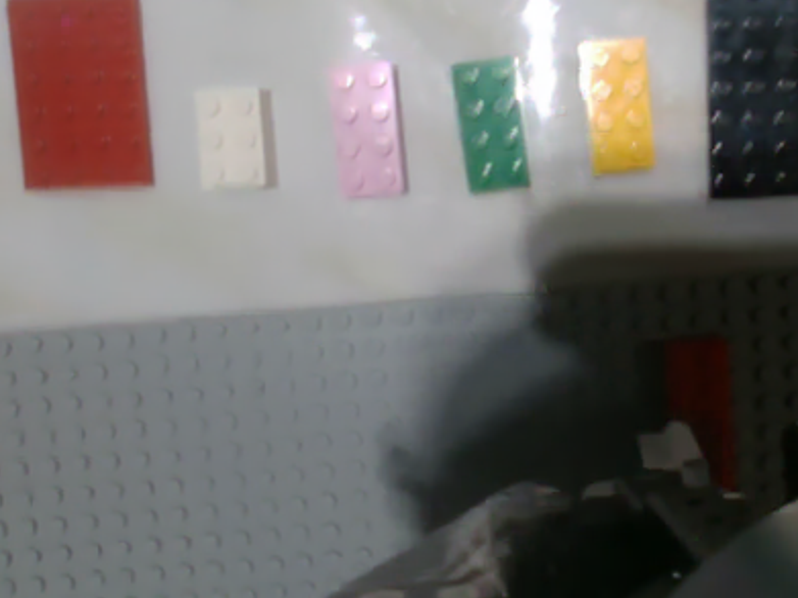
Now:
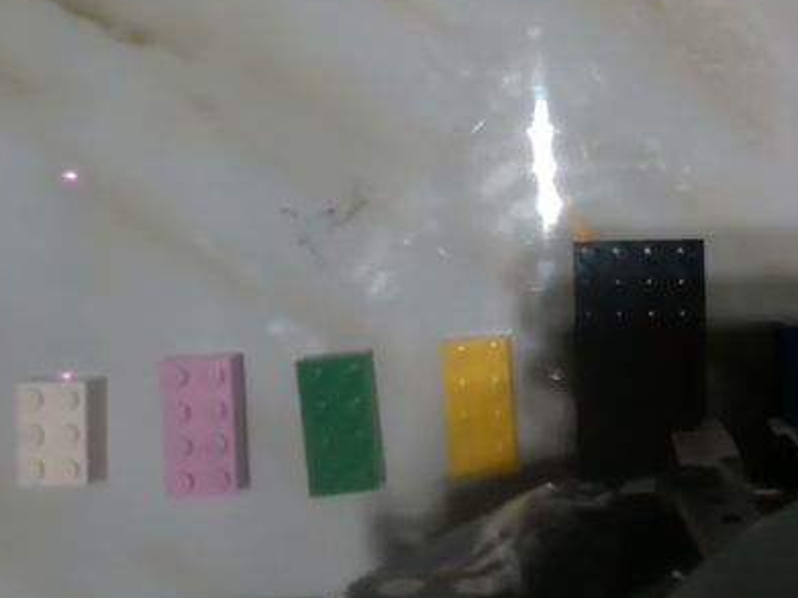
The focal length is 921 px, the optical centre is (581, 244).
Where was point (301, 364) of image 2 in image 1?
[455, 69]
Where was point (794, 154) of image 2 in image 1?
out of view
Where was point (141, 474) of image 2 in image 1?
[312, 179]
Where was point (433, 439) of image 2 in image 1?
[577, 141]
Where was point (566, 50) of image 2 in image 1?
out of view
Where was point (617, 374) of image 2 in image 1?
[750, 73]
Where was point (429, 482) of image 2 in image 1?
[575, 181]
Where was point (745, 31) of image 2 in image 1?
out of view
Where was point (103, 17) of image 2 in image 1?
out of view
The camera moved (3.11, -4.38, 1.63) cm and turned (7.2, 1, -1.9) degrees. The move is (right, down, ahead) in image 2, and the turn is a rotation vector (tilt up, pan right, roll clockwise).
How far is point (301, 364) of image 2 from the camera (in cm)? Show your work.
Match in image 1: (455, 69)
Lens distortion: small
Corrected for the turn = (455, 69) rotated by (-7.2, -1, 1.9) degrees = (445, 182)
Shift in y = 182 - 364 = -182 px
Pixels from centre = 182 - 244 = -62 px
Depth = (focal length * move down - pixels from centre * move ahead) / shift = (921 * (-4.38) - (-62) * 1.63) / (-182) = (-4033.98 - (-101.06)) / (-182) = -3932.92 / (-182) = 21.6 cm
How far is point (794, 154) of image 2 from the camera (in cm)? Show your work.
Match in image 1: out of view, so can't triangulate
Depth by eye ~ 22.9 cm
